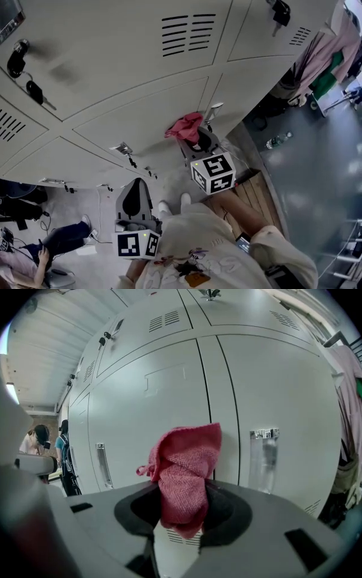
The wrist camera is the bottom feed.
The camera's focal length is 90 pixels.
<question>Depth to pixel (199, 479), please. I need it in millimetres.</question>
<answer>78mm or so.</answer>
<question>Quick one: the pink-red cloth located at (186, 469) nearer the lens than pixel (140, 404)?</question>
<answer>Yes.</answer>
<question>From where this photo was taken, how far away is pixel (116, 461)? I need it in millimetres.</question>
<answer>Somewhere near 146mm.</answer>
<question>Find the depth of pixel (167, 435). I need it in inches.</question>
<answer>3.4in or so.</answer>
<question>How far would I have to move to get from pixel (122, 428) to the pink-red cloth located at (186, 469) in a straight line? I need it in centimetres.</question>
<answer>Around 12.6cm.</answer>
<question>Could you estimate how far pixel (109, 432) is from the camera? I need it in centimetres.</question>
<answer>Depth: 14.9cm.</answer>
